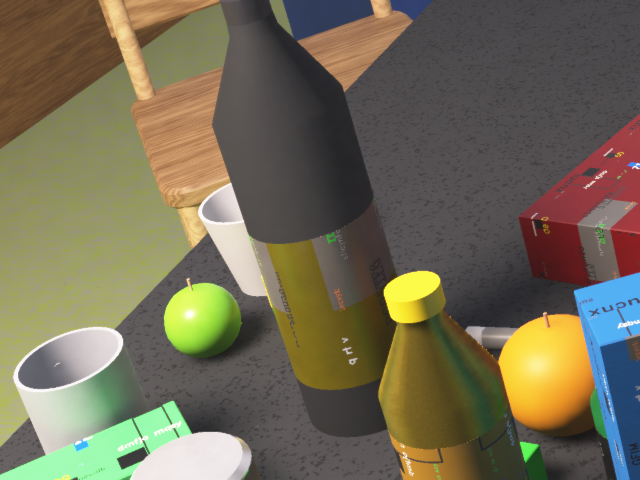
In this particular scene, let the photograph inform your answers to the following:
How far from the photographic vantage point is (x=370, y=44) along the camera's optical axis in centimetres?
219.1

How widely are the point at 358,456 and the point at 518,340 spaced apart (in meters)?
0.142

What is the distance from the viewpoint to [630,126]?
1.225 metres

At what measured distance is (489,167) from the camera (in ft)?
4.461

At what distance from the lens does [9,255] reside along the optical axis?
3.063 m

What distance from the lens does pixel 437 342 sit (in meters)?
0.783

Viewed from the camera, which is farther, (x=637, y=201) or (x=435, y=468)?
(x=637, y=201)

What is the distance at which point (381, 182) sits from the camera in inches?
54.91

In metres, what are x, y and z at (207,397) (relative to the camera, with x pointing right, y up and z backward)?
(-0.085, -0.119, -1.139)

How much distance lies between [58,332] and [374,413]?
1.741 m

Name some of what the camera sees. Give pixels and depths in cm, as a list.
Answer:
- bottle (307, 217): 96.2 cm

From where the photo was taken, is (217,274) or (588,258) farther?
(217,274)

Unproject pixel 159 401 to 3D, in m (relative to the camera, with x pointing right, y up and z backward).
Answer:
(-0.123, -0.123, -1.154)

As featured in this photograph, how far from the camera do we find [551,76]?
4.943 ft

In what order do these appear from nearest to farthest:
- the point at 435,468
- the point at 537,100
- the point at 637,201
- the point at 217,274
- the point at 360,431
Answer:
the point at 435,468, the point at 360,431, the point at 637,201, the point at 217,274, the point at 537,100

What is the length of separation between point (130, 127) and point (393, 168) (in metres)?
2.191

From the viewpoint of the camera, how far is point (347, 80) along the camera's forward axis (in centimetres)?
208.6

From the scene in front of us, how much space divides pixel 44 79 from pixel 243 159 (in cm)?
290.7
